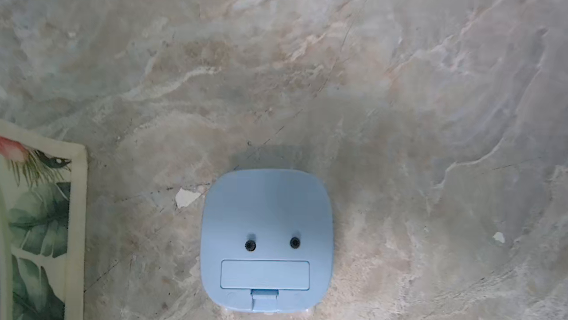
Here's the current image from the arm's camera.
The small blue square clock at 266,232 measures 9.0cm across.
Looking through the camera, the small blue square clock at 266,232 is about 20.4cm away.
